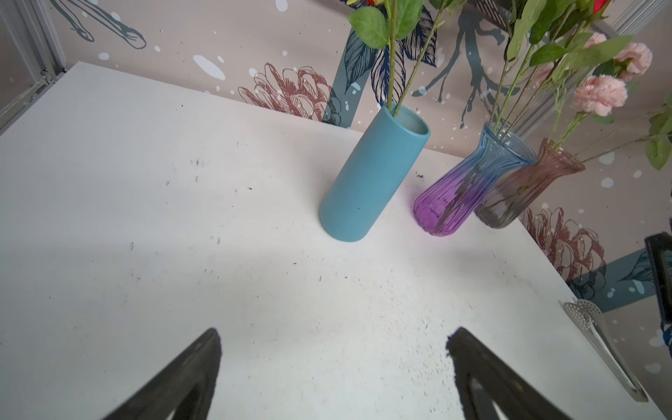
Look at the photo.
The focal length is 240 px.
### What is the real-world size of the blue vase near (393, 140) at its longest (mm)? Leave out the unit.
222

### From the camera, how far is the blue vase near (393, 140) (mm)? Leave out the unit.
294

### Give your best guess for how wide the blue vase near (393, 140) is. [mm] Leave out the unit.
82

